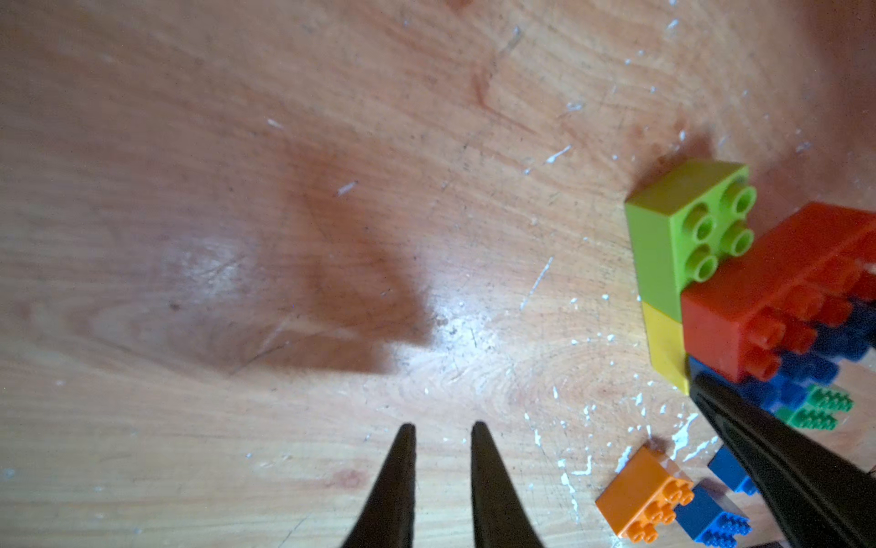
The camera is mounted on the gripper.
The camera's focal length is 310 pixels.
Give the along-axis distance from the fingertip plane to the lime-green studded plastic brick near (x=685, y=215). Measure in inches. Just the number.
1.5

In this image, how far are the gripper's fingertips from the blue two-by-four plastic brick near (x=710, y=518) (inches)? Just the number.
10.5

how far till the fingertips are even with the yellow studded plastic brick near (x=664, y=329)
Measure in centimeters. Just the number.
4.8

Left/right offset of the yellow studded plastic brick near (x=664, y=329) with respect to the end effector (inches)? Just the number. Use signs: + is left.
-3.9

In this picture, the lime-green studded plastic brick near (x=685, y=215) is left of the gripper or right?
right

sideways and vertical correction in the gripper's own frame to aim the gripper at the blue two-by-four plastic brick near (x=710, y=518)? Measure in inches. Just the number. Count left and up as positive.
-7.8, -6.7

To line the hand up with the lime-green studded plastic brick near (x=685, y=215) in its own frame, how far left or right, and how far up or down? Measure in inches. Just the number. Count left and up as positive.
-3.2, 2.2

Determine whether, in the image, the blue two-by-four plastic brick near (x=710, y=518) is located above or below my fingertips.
below

